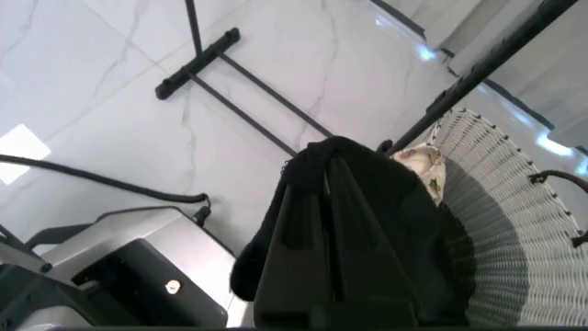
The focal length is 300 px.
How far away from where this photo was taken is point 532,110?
48.77 inches

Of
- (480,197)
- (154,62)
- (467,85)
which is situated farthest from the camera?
(154,62)

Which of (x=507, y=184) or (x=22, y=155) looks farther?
(x=22, y=155)

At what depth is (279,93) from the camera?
43.41 inches

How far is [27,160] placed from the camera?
868 millimetres

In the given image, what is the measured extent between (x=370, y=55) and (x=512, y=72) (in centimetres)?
56.7

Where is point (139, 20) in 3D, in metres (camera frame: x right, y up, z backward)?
(-0.578, 0.551, -1.115)

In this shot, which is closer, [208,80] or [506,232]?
[506,232]

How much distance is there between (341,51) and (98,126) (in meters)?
0.933

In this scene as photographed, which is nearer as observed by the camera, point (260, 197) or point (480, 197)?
point (480, 197)

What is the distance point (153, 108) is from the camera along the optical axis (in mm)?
995

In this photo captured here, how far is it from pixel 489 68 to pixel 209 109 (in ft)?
2.694

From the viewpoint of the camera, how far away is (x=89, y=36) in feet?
3.453

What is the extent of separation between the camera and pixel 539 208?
60.7 centimetres

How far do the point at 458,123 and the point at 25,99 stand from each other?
1.257m

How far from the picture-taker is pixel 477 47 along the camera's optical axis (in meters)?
1.127

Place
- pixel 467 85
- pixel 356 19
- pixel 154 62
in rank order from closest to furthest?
pixel 467 85, pixel 154 62, pixel 356 19

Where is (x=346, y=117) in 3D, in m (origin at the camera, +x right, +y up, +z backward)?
(0.205, 0.183, -1.115)

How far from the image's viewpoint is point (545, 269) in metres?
0.611

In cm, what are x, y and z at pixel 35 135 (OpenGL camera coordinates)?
(-78.4, 9.4, -89.8)

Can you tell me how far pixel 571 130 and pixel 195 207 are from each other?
1.428 meters

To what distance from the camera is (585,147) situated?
118.1 centimetres

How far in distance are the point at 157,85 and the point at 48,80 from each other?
1.150 feet
